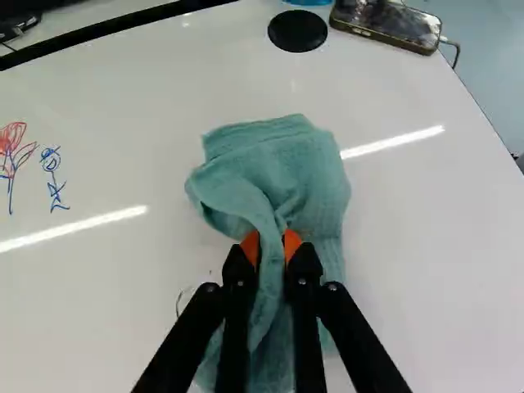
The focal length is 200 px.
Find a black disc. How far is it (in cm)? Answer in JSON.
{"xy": [297, 30], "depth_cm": 29.1}
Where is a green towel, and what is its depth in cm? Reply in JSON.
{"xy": [272, 176], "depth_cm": 16.2}
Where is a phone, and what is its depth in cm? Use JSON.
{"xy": [394, 24], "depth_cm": 28.1}
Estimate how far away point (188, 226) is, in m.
0.219
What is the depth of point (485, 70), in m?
1.214
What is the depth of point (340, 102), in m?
0.259
